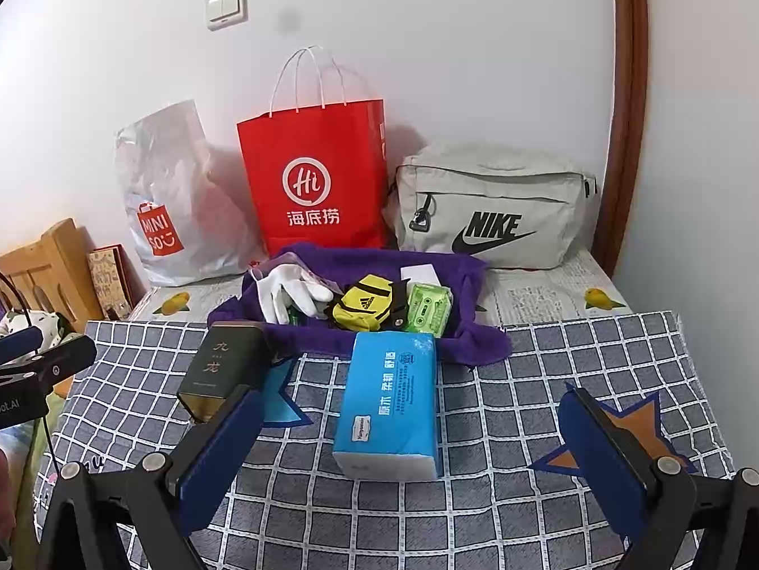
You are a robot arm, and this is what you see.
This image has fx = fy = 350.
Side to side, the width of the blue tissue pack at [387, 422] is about 8.8 centimeters.
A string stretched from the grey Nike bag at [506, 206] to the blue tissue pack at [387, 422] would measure 40.2 centimeters.
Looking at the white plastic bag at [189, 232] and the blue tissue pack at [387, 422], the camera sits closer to the blue tissue pack.
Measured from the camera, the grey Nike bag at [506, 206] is 54.6 centimeters away.
